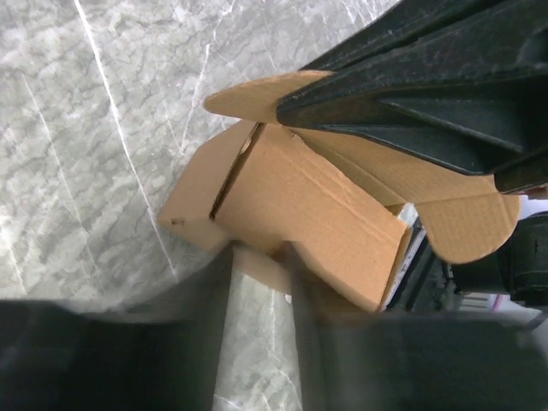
Input: Estimate the depth separation of the surface at (394, 230) relative to the surface at (416, 52). Use a full sentence.
Output: The surface at (394, 230) is more remote from the camera than the surface at (416, 52) by 4.0 in.
Input: Estimate the depth separation of the surface at (399, 280) relative to the surface at (272, 157). Use a full sentence.
Output: The surface at (399, 280) is more remote from the camera than the surface at (272, 157) by 7.9 in.
Input: Estimate the depth separation of the surface at (72, 256) relative to the surface at (158, 326). Use a full sentence.
Output: The surface at (72, 256) is more remote from the camera than the surface at (158, 326) by 5.3 in.
Input: I'd like to know the distance between the surface at (399, 280) and the surface at (526, 173). Use a full sentence.
Output: Between the surface at (399, 280) and the surface at (526, 173), the distance is 10.5 in.
